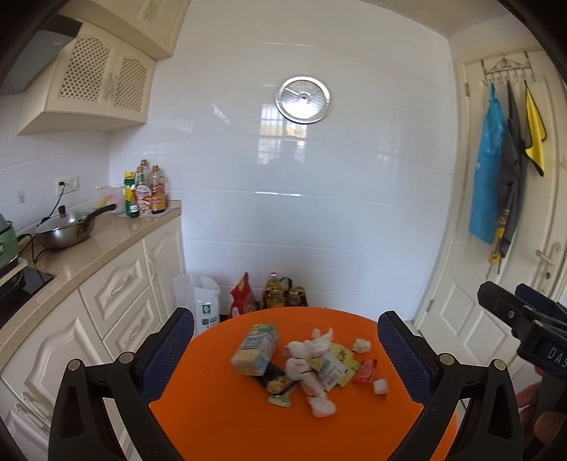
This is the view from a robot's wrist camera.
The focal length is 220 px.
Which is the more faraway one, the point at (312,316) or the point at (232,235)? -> point at (232,235)
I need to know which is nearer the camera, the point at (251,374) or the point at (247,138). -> point at (251,374)
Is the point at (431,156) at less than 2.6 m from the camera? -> Yes
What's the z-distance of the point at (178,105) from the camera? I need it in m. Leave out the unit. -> 1.080
